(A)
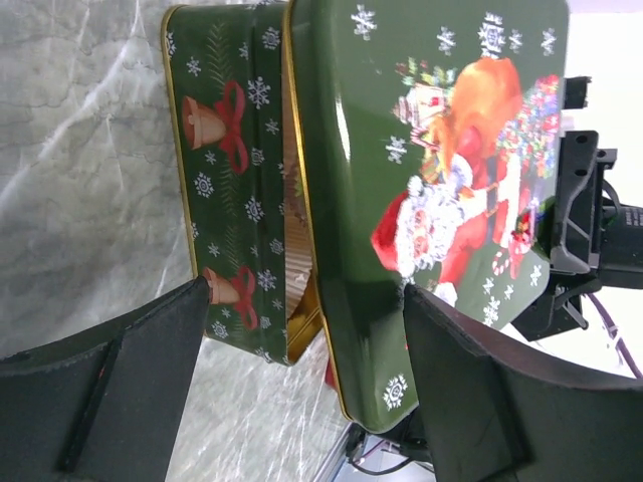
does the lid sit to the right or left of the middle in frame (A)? right
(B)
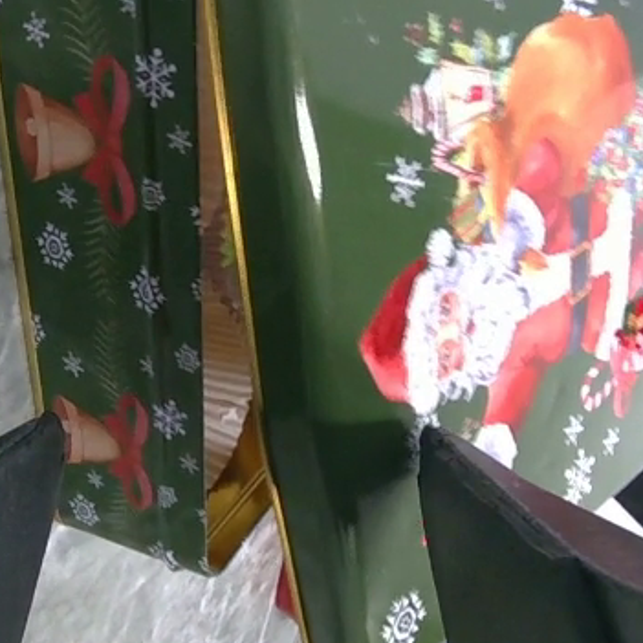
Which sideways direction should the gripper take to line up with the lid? right
